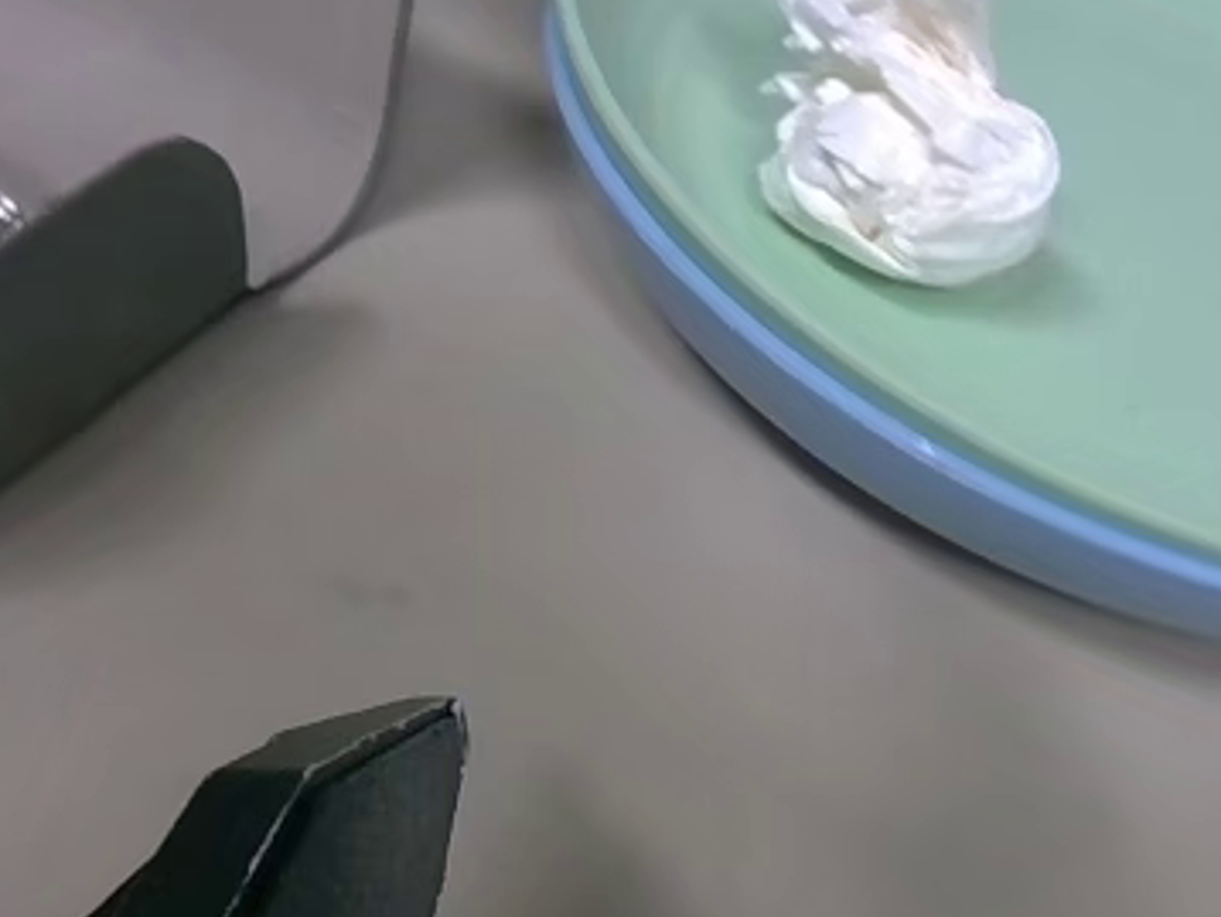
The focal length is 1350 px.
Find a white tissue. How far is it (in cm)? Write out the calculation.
Pixel: (902, 168)
Endpoints: (794, 103), (1046, 122)
Span in pixels = √((1046 − 794)² + (122 − 103)²) = 253 px
Actual span ≈ 2.9 cm
Distance = focal length × actual span ÷ span in pixels = 1350 × 2.9 ÷ 253 = 15.5 cm
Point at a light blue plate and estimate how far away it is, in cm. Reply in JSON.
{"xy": [1038, 536], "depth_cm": 12.5}
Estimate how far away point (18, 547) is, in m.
0.119
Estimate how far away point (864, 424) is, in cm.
12.3
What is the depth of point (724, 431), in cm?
15.0
